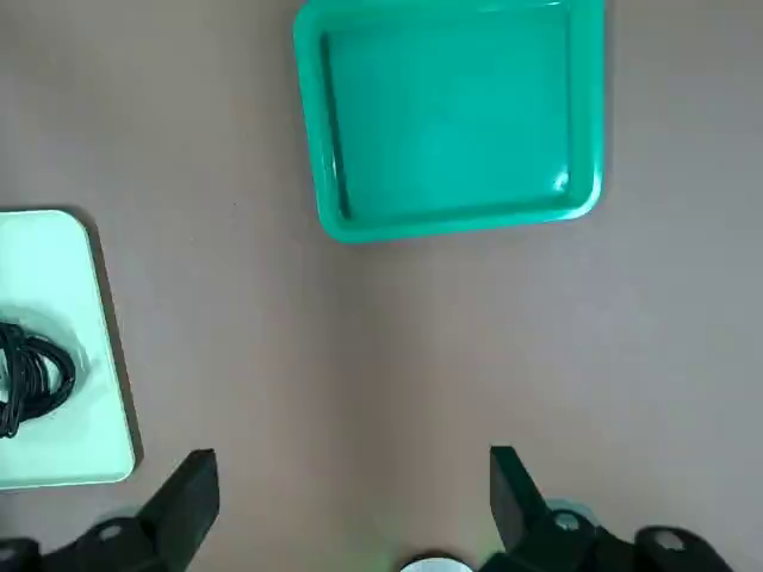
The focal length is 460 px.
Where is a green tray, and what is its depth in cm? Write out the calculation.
Pixel: (454, 112)
Opposite edges: (305, 121), (603, 121)
Apparent size = 603 - 305 = 298 px
Real size ≈ 33.8 cm
Depth = focal length * real size / apparent size = 460 * 33.8 / 298 = 52.2 cm
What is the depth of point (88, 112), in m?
0.53
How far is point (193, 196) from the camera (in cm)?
55.6
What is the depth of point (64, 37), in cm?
51.4
